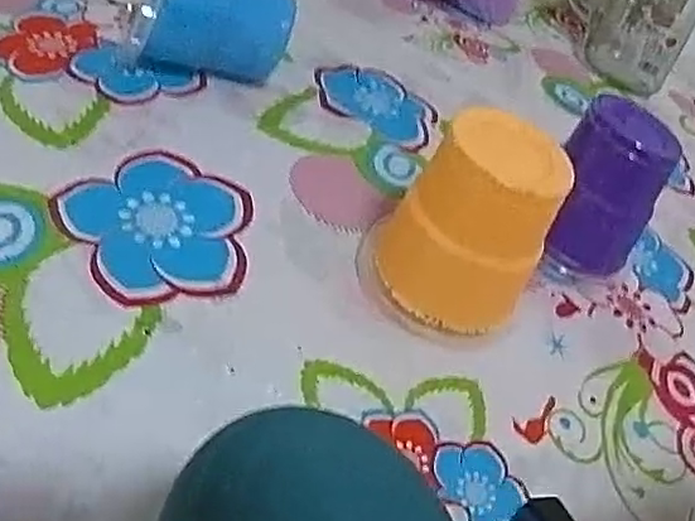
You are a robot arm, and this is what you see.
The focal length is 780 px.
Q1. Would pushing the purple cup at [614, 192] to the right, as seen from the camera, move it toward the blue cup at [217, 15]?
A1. no

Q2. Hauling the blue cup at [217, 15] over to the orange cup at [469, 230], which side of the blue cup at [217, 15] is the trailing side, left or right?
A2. left

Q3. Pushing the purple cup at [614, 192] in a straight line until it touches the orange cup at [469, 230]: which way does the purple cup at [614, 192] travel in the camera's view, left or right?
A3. left

